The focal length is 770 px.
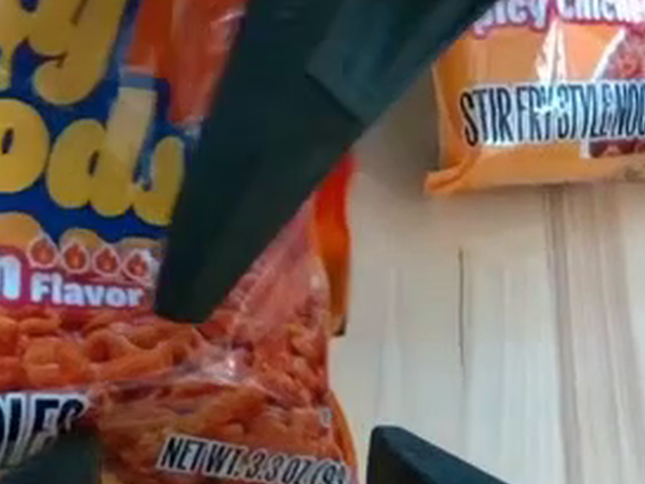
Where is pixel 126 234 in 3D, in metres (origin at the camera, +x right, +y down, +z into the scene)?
(-0.030, -0.001, 0.114)

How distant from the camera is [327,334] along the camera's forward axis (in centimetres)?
12.9

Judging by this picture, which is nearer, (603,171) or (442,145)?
(442,145)

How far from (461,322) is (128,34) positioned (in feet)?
0.37

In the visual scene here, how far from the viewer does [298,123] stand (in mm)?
104

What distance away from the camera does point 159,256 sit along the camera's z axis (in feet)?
0.38

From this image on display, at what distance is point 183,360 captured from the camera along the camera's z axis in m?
0.11

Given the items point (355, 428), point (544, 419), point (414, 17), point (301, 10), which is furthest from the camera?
point (544, 419)

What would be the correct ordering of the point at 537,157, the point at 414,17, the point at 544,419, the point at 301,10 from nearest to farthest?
the point at 301,10, the point at 414,17, the point at 544,419, the point at 537,157

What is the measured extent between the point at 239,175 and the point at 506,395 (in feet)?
0.37

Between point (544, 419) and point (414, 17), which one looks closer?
point (414, 17)

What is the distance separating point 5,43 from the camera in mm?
110

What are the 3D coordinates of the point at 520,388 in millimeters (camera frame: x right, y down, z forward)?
(46, 36, 194)

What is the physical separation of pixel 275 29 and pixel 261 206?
23mm

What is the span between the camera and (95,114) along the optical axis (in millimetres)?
117

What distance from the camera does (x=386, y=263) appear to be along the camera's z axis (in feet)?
0.65

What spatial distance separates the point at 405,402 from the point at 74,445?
0.10 metres

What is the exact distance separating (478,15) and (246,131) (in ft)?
0.15

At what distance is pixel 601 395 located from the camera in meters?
0.20

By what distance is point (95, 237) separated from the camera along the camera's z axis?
11.2 centimetres

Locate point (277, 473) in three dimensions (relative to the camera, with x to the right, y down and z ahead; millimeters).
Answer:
(-7, 36, 119)

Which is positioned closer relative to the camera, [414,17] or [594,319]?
[414,17]

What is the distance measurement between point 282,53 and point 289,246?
0.122 feet
